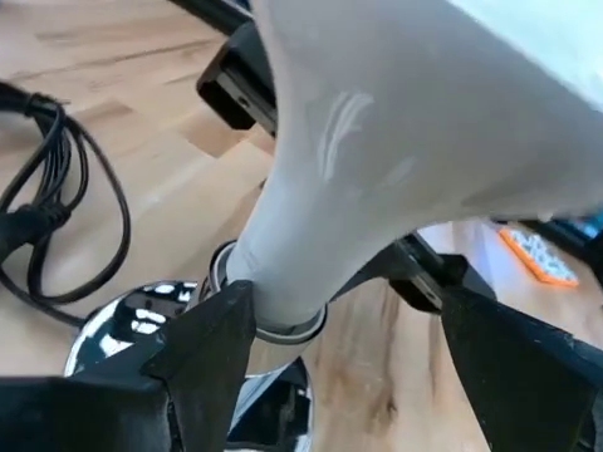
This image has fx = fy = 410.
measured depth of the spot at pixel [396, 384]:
0.22 m
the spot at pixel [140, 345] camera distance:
0.07 m
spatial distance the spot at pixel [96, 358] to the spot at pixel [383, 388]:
0.14 m
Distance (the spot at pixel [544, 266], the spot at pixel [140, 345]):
0.47 m
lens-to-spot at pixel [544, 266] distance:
0.43 m
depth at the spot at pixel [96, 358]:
0.14 m
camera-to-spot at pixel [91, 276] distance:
0.18 m
